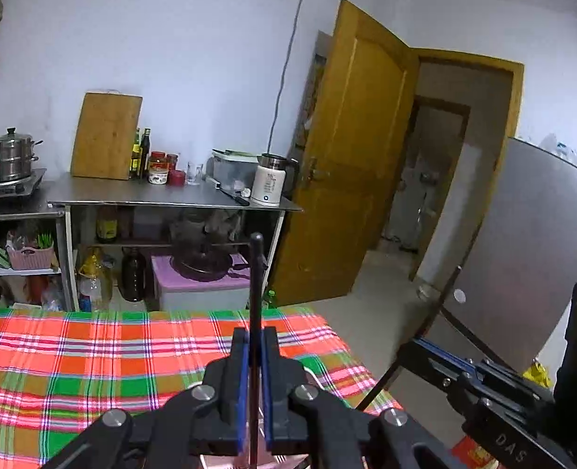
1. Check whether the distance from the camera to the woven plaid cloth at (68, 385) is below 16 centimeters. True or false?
False
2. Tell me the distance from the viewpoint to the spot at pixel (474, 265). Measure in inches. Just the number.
38.6
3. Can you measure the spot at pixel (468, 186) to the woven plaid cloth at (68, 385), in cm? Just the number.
309.2
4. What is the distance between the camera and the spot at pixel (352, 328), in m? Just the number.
1.854
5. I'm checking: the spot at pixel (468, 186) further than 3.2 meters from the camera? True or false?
False
